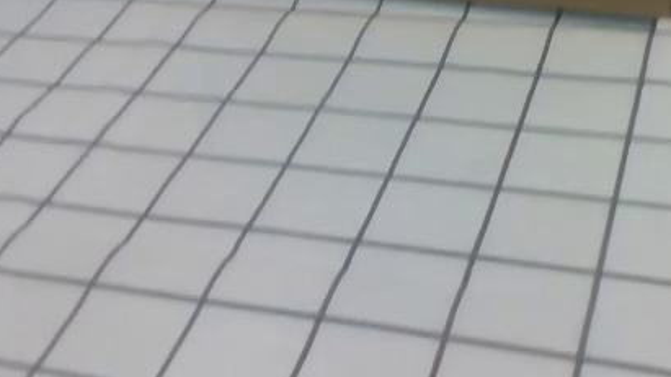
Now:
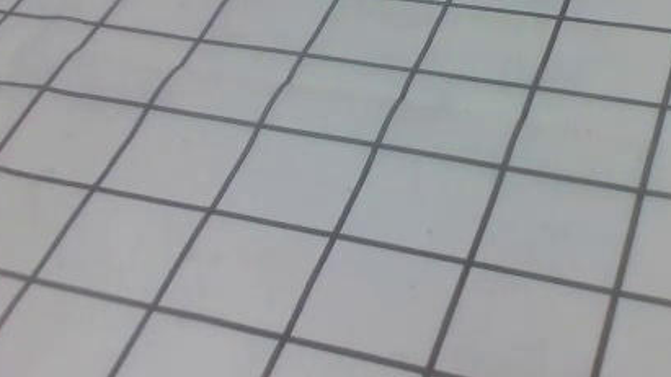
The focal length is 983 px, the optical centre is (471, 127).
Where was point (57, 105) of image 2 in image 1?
[0, 284]
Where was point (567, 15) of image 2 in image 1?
[504, 185]
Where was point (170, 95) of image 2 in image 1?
[113, 272]
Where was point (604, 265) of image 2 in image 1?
out of view
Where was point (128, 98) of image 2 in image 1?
[71, 276]
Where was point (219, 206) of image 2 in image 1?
out of view
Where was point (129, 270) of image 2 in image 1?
out of view
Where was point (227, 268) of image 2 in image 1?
out of view
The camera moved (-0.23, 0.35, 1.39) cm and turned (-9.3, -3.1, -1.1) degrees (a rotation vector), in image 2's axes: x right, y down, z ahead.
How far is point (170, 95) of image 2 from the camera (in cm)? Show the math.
In image 1: (113, 272)
Lens distortion: small
Without the rotation = (113, 272) rotated by (9.3, 3.1, 1.1) degrees = (174, 104)
Disparity in y = 104 - 95 = 9 px, too small to triangulate
Depth by eye ≈ 38.8 cm
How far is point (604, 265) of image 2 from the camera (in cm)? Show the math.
In image 1: out of view, so can't triangulate
Depth by eye ≈ 31.2 cm
